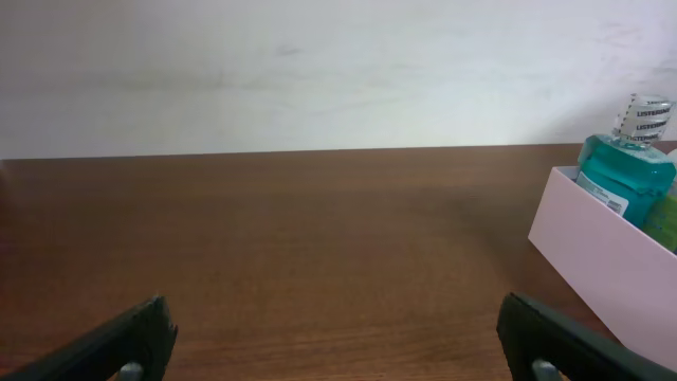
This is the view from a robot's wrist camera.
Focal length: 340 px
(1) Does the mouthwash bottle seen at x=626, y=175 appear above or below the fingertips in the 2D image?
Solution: Above
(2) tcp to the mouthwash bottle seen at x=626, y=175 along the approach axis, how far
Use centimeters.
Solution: 19.1 centimeters
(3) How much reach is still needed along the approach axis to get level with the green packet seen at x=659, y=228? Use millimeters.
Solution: 167 millimeters
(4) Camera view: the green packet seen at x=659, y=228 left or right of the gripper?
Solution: Right
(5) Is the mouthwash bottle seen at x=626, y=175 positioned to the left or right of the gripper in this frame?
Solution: Right
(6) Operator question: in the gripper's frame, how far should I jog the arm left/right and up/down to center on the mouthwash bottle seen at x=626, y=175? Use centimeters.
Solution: Right 24.1 centimeters and down 4.1 centimeters
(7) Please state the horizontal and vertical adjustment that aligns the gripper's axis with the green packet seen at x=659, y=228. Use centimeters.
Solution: Right 26.3 centimeters and down 7.8 centimeters
